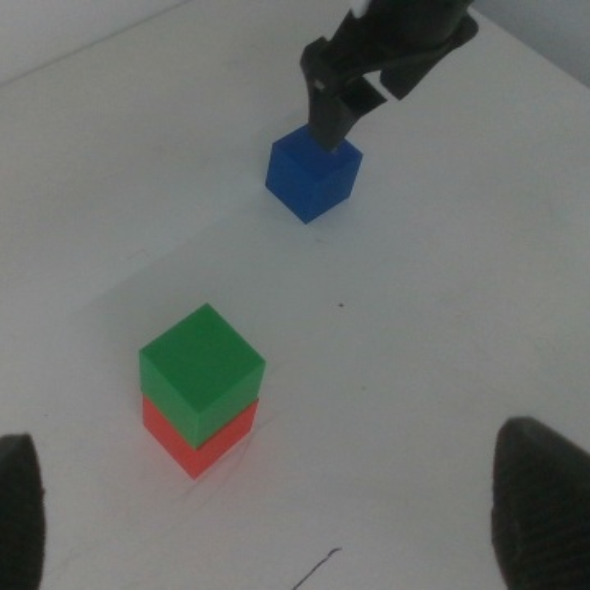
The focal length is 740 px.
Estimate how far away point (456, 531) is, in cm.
46.6
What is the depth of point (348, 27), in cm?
43.5
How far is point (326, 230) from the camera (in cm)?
60.3
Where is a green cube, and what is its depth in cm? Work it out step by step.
Pixel: (200, 363)
Edges: (165, 333), (236, 414)
Size in pixels = sqrt((236 - 165)**2 + (414 - 333)**2) = 108 px
Actual size ~ 6.3 cm
Distance = focal length * actual size / size in pixels = 740 * 6.3 / 108 = 43.2 cm
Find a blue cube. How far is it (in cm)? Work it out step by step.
Pixel: (312, 172)
Edges: (282, 138), (343, 199)
Size in pixels = sqrt((343 - 282)**2 + (199 - 138)**2) = 86 px
Actual size ~ 7.1 cm
Distance = focal length * actual size / size in pixels = 740 * 7.1 / 86 = 61.1 cm
